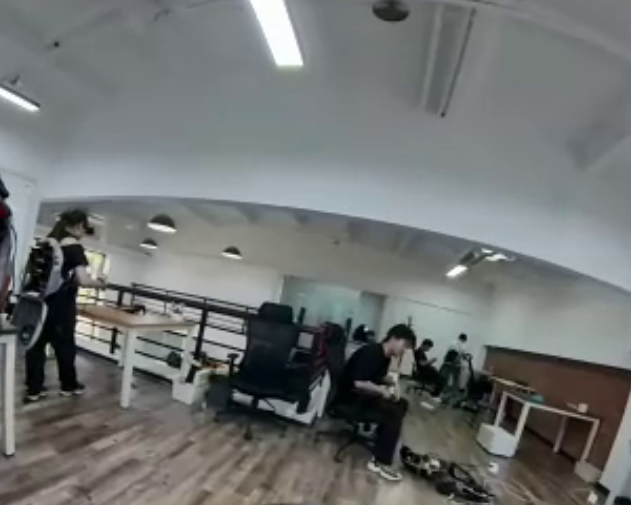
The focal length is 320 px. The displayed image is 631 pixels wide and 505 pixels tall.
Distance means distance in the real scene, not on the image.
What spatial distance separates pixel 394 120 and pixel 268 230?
9.876 feet

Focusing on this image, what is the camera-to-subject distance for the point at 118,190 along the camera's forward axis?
12.826ft

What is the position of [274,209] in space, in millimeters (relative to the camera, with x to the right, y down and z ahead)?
(-436, -474, 3513)

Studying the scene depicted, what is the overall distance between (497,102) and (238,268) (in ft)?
14.846

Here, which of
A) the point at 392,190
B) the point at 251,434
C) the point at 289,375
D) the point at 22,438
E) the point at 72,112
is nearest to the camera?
the point at 22,438

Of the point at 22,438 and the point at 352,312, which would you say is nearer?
the point at 22,438

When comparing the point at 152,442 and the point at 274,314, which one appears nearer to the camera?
the point at 152,442

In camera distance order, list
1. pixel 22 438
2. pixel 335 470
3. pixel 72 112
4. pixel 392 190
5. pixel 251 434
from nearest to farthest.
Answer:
pixel 22 438
pixel 335 470
pixel 251 434
pixel 392 190
pixel 72 112

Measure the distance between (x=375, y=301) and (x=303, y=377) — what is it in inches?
110.54

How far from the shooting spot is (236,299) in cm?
560.4

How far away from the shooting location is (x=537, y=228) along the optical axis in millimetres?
3020

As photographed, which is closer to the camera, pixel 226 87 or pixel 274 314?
pixel 274 314

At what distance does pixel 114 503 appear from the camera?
3.447 feet

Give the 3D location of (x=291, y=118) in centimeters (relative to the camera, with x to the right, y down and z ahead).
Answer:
(-24.3, -149.3, 359.8)

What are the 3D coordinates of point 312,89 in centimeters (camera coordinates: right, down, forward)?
(-0.7, -183.6, 360.1)

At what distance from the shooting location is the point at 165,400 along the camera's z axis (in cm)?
263.2

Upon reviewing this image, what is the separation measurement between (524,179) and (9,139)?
644.7 cm

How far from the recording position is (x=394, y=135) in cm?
340.5

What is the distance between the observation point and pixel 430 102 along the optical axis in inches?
129.82

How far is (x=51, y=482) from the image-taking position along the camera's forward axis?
1017 mm

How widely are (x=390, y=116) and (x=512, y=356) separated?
475.9 centimetres

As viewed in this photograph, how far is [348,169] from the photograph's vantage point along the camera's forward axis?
340.5 cm

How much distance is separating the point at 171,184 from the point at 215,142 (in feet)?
2.401
